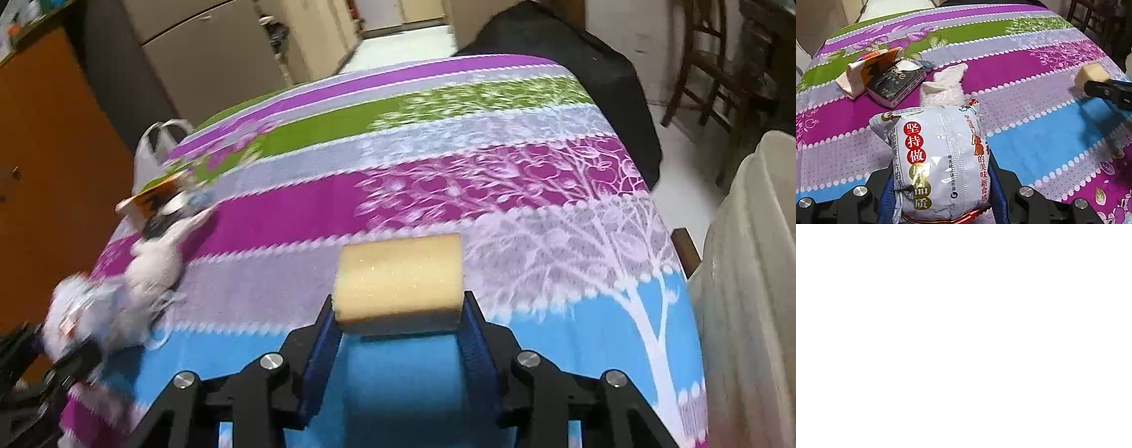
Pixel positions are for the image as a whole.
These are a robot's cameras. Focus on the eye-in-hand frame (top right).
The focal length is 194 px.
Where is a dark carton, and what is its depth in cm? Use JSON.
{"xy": [897, 83], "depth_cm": 21.0}
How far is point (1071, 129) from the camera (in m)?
0.173
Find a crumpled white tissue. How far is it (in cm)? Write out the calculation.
Position in the image: (944, 86)
Edges: (921, 86), (961, 84)
Span in pixels = √((961 − 921)² + (86 − 84)²) = 40 px
Physical span ≈ 3.9 cm
Distance from the camera = focal length × physical span / span in pixels = 194 × 3.9 / 40 = 18.9 cm
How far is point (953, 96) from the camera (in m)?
0.173
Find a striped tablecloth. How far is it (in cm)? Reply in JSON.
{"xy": [1023, 78], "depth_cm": 23.0}
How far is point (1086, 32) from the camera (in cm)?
135.9
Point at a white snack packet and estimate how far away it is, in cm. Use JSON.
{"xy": [938, 160], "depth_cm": 8.4}
